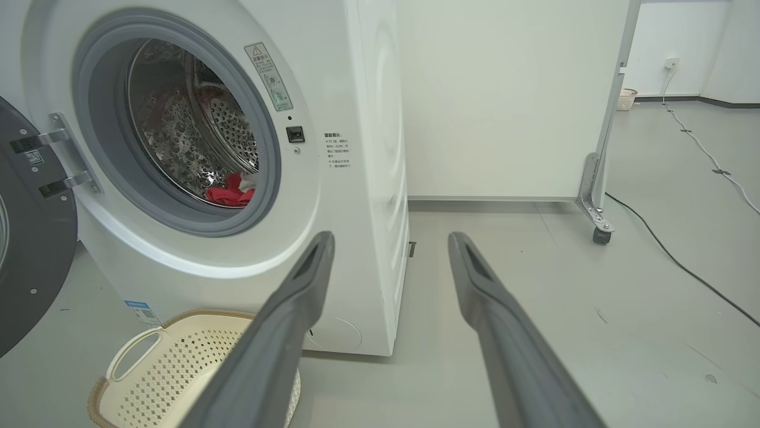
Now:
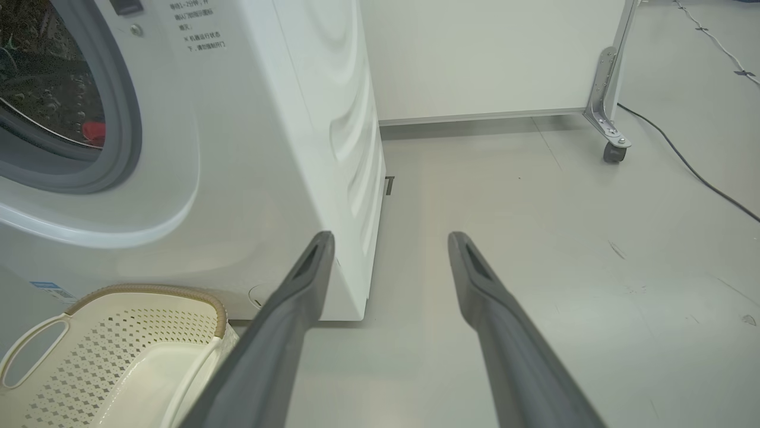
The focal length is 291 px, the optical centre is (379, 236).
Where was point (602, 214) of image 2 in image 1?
[591, 286]
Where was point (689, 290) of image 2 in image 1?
[662, 351]
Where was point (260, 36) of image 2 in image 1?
[370, 163]
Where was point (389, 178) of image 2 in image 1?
[412, 243]
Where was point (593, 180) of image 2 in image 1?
[584, 257]
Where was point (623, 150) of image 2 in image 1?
[608, 234]
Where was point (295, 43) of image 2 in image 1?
[381, 161]
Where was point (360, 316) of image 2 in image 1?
[389, 352]
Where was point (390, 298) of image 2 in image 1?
[414, 341]
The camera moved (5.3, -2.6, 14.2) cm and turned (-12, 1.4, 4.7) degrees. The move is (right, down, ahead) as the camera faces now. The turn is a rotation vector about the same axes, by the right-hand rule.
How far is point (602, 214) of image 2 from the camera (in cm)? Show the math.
Match in image 1: (591, 286)
Lens distortion: small
Without the rotation = (591, 286) rotated by (12, -1.4, -4.7) degrees = (580, 208)
Shift in x = 580 - 602 = -22 px
Pixels from centre = 580 - 379 = 201 px
Depth = (focal length · move right - pixels from centre · move ahead) / shift = (291 · 5.3 - 201 · 14.2) / (-22) = (1542.3 - 2854.2) / (-22) = -1311.9 / (-22) = 59.6 cm
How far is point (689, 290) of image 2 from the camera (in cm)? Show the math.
Match in image 1: (662, 351)
Lens distortion: too large to triangulate
Estimated depth ≈ 44.3 cm
